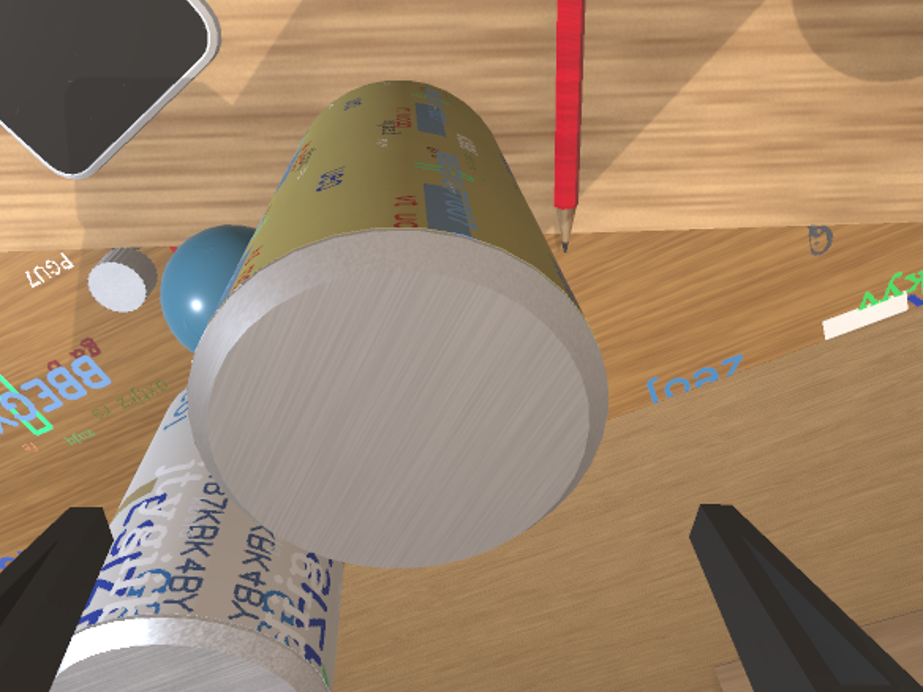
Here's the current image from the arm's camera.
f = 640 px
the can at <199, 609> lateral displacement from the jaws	left 48 millimetres
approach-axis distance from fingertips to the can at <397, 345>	10 millimetres
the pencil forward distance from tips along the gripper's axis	125 millimetres
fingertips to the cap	151 millimetres
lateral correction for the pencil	right
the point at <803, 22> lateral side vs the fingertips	right
